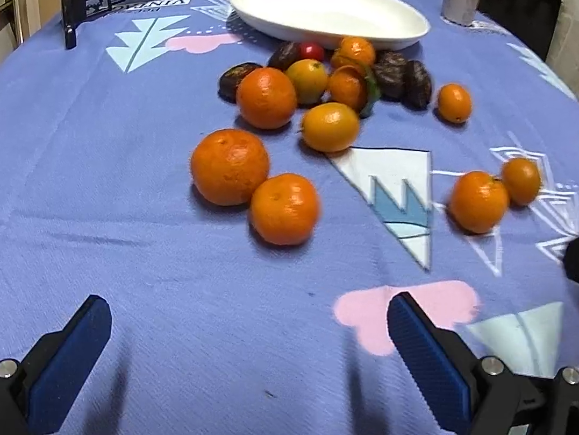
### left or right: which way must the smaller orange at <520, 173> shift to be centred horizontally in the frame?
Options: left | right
left

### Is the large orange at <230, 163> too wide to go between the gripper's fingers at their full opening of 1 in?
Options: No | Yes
Yes

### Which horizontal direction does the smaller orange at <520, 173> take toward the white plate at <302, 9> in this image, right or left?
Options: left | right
left

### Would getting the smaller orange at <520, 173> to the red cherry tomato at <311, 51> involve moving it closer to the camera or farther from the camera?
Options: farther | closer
farther

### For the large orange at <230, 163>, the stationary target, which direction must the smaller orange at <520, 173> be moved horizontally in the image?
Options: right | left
left

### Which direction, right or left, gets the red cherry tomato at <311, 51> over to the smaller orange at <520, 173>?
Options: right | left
right

